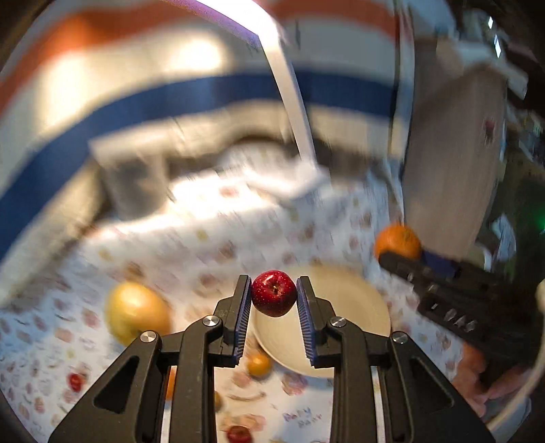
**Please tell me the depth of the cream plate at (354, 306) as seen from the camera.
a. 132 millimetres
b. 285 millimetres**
b.

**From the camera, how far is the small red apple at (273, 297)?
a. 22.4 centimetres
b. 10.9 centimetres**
b.

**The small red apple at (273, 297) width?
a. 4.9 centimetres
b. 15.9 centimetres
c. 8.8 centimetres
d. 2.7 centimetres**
d.

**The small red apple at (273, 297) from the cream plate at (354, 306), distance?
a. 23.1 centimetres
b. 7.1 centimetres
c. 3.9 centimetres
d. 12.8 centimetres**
a.

